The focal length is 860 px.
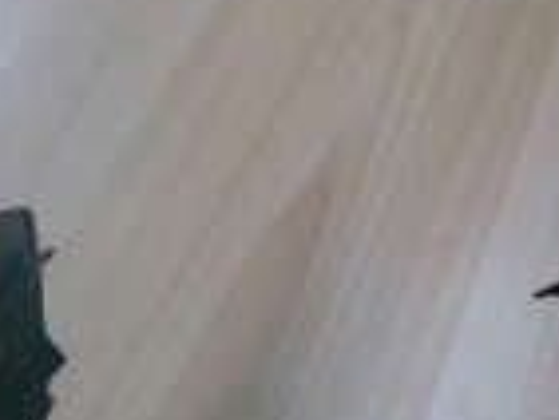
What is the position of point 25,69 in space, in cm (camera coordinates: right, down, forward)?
(-5.2, -2.8, 17.8)

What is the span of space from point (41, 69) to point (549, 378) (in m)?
0.121

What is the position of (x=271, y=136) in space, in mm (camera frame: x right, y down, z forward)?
(-2, -15, 184)

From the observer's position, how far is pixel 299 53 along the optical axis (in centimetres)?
19.5

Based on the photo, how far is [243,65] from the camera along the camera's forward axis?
19.0 cm

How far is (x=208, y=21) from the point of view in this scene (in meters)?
0.193

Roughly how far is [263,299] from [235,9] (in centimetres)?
6.8

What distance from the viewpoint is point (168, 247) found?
168mm

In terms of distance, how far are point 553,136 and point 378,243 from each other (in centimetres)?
5.4

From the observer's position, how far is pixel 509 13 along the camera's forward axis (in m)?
0.213

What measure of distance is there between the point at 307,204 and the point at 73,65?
0.056 m

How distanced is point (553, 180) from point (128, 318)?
0.326 ft

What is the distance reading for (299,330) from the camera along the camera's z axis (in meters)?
0.165

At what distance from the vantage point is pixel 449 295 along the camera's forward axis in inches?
6.89

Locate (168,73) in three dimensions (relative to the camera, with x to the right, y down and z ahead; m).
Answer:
(-0.024, -0.028, 0.185)

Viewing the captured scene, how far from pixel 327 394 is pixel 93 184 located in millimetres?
61

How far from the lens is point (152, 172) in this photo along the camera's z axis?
174 millimetres

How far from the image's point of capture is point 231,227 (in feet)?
0.567
